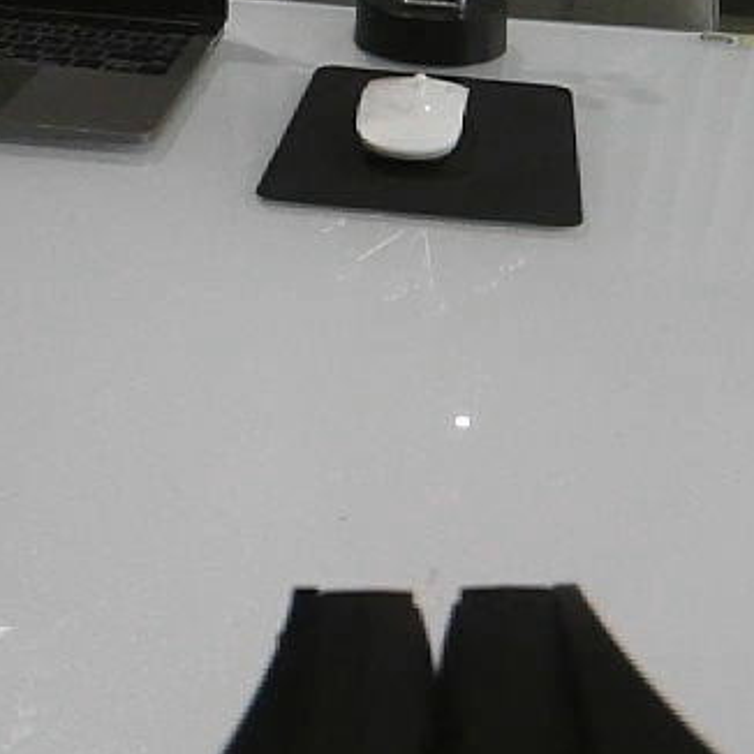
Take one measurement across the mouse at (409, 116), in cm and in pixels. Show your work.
True size ≈ 5.7 cm
Opposite edges: (360, 108), (462, 126)
Size in the image = √((462 - 360)² + (126 - 108)²) = 104 px
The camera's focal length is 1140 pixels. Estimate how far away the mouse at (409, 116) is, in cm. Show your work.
Distance = focal length · true size / size in the image = 1140 · 5.7 / 104 = 62.5 cm
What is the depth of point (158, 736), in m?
0.292
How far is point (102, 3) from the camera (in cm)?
76.6
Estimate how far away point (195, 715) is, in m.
0.298
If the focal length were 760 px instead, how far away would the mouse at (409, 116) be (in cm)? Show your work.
Distance = focal length · true size / size in the image = 760 · 5.7 / 104 = 41.7 cm
